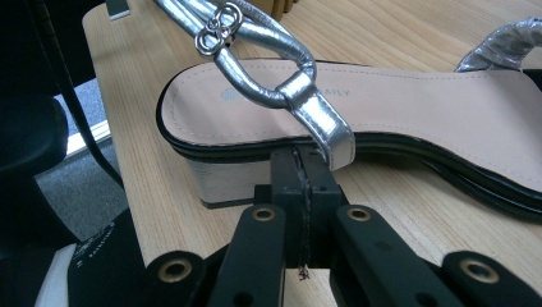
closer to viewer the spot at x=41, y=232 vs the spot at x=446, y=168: The spot at x=446, y=168.
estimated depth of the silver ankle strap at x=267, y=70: 11 cm.
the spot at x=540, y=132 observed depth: 13 cm.
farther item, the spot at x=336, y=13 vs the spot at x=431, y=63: The spot at x=336, y=13.
